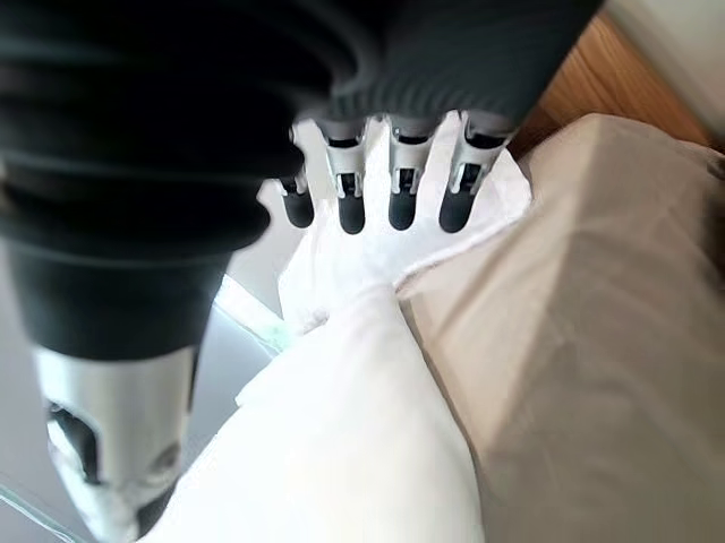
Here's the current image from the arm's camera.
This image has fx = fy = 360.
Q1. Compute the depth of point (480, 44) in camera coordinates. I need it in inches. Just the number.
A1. 2.5

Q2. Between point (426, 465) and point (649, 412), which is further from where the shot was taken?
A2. point (649, 412)

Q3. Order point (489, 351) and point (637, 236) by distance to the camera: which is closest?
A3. point (489, 351)

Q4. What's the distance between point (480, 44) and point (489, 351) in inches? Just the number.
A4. 11.0

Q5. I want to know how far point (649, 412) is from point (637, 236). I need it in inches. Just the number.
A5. 7.2

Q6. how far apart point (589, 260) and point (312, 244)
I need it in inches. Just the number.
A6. 26.4

